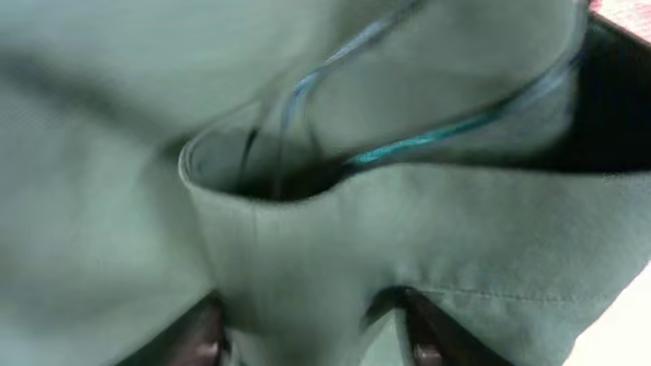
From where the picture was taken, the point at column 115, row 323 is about 4.4 inches away.
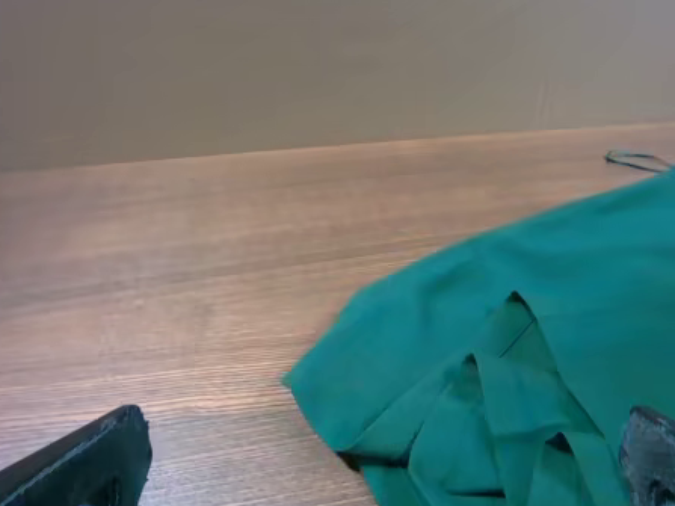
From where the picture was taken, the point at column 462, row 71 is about 21.6 inches away.
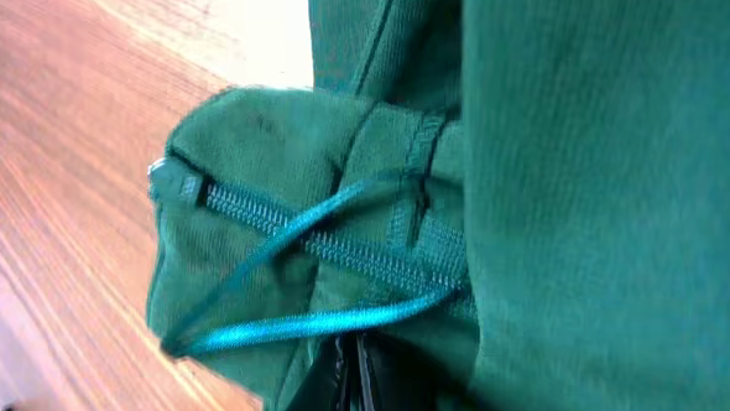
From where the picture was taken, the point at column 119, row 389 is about 9.2 inches away.
